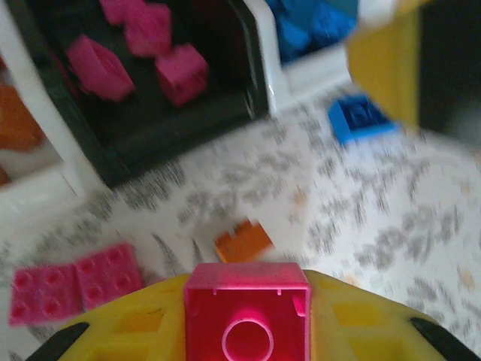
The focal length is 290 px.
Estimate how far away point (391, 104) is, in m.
0.087
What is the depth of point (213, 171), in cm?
22.3
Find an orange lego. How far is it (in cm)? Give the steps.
Pixel: (249, 242)
Edge pixels: (221, 258), (264, 231)
Size in the image = sqrt((264 - 221)^2 + (258 - 231)^2) = 51 px
Physical size ≈ 3.1 cm
Distance = focal length * physical size / size in the image = 290 * 3.1 / 51 = 17.6 cm
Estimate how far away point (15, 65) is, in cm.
14.2
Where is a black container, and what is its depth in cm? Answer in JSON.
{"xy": [134, 134], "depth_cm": 17.5}
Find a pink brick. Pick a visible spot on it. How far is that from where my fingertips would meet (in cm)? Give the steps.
Where the fingertips would meet: pixel (248, 288), depth ≈ 9.4 cm
Pink brick: pixel (46, 292), depth ≈ 16.5 cm
Ahead = object depth - fingertip depth = 16.5 - 9.4 = 7.1 cm
Right of the fingertips ≈ -11.4 cm
Down from the fingertips ≈ 2.9 cm
Distance = sqrt(ahead^2 + right^2 + down^2) = sqrt(7.1^2 + (-11.4)^2 + 2.9^2) = 13.7 cm
